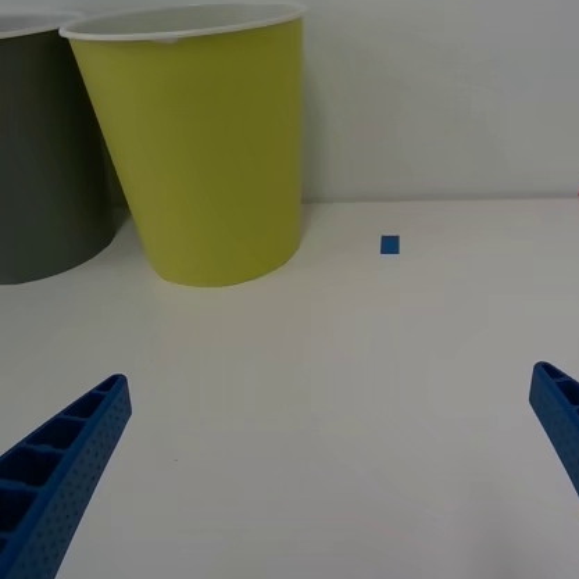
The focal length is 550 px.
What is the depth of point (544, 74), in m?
0.57
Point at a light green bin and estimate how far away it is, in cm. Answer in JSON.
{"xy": [208, 150], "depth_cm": 43.4}
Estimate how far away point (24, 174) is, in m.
0.48
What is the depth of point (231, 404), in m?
0.38
